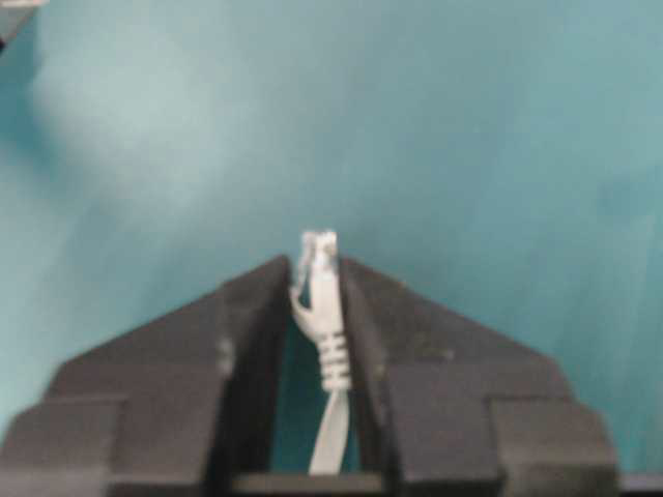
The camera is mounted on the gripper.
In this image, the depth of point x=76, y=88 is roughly 177 millimeters.
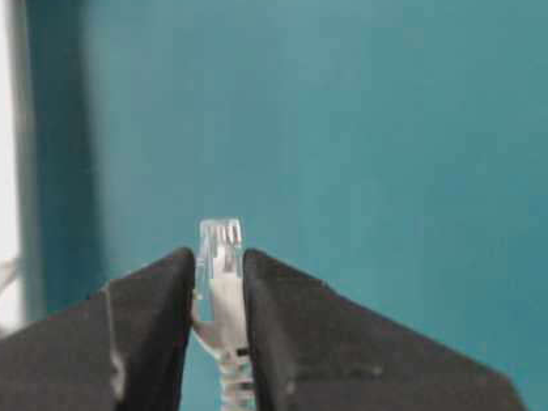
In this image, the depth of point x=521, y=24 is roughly 294 millimeters.
